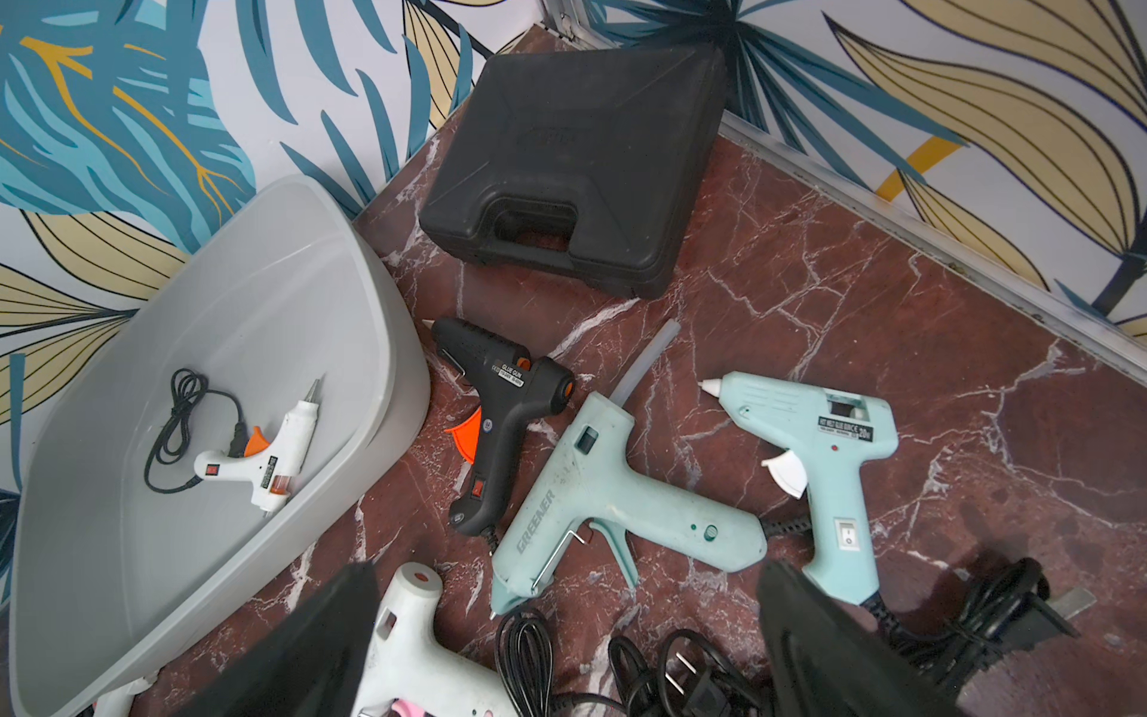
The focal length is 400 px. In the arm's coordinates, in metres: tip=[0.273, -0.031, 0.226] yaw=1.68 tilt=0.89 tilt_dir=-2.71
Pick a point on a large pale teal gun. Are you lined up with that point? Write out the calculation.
Large pale teal gun: at (587, 486)
Where the gripper would land if lowered straight down: (673, 543)
Error right in the picture ≈ -0.054 m
Error up in the picture ≈ 0.033 m
Picture right, in the arm's axes = (cos(yaw), sin(yaw)) = (cos(1.68), sin(1.68)) = (-0.109, 0.994)
Picture up, in the arm's axes = (-sin(yaw), cos(yaw)) = (-0.994, -0.109)
Move = error right × picture right + error up × picture up = -0.054 × (-0.109, 0.994) + 0.033 × (-0.994, -0.109) = (-0.027, -0.057) m
Goal = tip + move = (0.273, -0.031) + (-0.027, -0.057) = (0.246, -0.088) m
Length of the move = √((-0.027)² + (-0.057)²) = 0.063 m
Lined up (within 0.02 m)? 0.063 ≥ 0.02, so no
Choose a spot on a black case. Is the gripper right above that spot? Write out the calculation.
Black case: at (587, 132)
Where the gripper would land if lowered straight down: (673, 543)
Error right in the picture ≈ -0.036 m
Error up in the picture ≈ 0.286 m
Picture right, in the arm's axes = (cos(yaw), sin(yaw)) = (cos(1.68), sin(1.68)) = (-0.109, 0.994)
Picture up, in the arm's axes = (-sin(yaw), cos(yaw)) = (-0.994, -0.109)
Move = error right × picture right + error up × picture up = -0.036 × (-0.109, 0.994) + 0.286 × (-0.994, -0.109) = (-0.280, -0.067) m
Goal = tip + move = (0.273, -0.031) + (-0.280, -0.067) = (-0.007, -0.098) m
Length of the move = √((-0.280)² + (-0.067)²) = 0.288 m
Lined up (within 0.02 m)? 0.288 ≥ 0.02, so no
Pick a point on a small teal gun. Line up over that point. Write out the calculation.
Small teal gun: at (834, 429)
Where the gripper would land if lowered straight down: (673, 543)
Error right in the picture ≈ 0.102 m
Error up in the picture ≈ 0.063 m
Picture right, in the arm's axes = (cos(yaw), sin(yaw)) = (cos(1.68), sin(1.68)) = (-0.109, 0.994)
Picture up, in the arm's axes = (-sin(yaw), cos(yaw)) = (-0.994, -0.109)
Move = error right × picture right + error up × picture up = 0.102 × (-0.109, 0.994) + 0.063 × (-0.994, -0.109) = (-0.074, 0.095) m
Goal = tip + move = (0.273, -0.031) + (-0.074, 0.095) = (0.199, 0.064) m
Length of the move = √((-0.074)² + 0.095²) = 0.120 m
Already lined up (within 0.02 m)? 0.120 ≥ 0.02, so no
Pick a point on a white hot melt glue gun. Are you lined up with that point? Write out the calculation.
White hot melt glue gun: at (269, 464)
Where the gripper would land if lowered straight down: (673, 543)
Error right in the picture ≈ -0.387 m
Error up in the picture ≈ 0.057 m
Picture right, in the arm's axes = (cos(yaw), sin(yaw)) = (cos(1.68), sin(1.68)) = (-0.109, 0.994)
Picture up, in the arm's axes = (-sin(yaw), cos(yaw)) = (-0.994, -0.109)
Move = error right × picture right + error up × picture up = -0.387 × (-0.109, 0.994) + 0.057 × (-0.994, -0.109) = (-0.014, -0.391) m
Goal = tip + move = (0.273, -0.031) + (-0.014, -0.391) = (0.259, -0.422) m
Length of the move = √((-0.014)² + (-0.391)²) = 0.391 m
Lined up (within 0.02 m)? 0.391 ≥ 0.02, so no
